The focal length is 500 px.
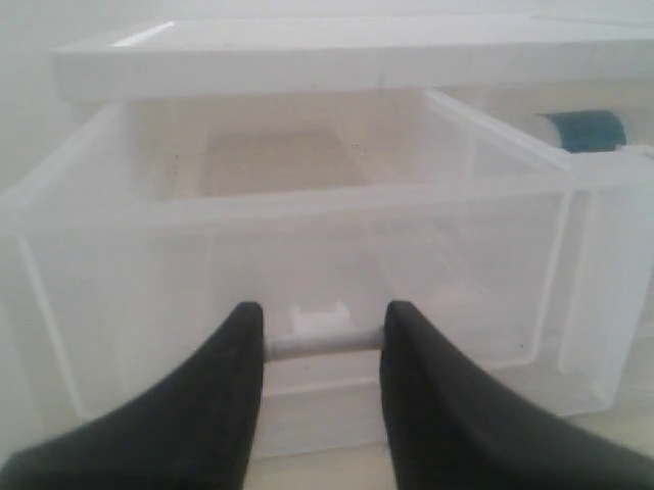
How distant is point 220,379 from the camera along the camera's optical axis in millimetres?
80

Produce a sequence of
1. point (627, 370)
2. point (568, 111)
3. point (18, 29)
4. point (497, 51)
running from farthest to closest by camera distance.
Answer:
point (18, 29), point (627, 370), point (568, 111), point (497, 51)

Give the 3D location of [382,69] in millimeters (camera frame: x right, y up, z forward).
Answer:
(25, 66, 217)

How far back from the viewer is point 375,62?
0.705 feet

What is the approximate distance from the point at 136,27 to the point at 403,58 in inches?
10.47

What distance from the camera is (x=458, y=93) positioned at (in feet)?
0.789

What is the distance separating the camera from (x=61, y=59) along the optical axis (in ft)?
0.630

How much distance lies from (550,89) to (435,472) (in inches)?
9.13

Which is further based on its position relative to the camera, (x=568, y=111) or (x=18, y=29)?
(x=18, y=29)

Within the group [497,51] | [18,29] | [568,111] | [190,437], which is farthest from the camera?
[18,29]

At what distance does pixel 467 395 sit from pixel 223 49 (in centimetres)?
17.4

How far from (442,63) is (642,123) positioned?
13.2cm

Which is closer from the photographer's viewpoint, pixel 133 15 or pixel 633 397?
pixel 633 397

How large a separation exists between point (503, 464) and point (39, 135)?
471 millimetres

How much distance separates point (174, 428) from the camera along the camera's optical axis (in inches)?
2.52

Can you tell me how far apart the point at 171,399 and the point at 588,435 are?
0.182 feet

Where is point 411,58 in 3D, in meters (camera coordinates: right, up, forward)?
(0.037, 0.071, 0.218)

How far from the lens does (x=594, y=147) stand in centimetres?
26.7

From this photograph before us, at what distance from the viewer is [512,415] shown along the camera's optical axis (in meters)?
0.068

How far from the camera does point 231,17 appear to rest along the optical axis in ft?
1.396

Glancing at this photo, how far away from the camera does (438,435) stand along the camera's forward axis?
67 mm

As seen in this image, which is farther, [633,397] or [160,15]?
[160,15]

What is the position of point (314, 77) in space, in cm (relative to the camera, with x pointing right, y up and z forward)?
(-0.5, 6.1, 21.3)
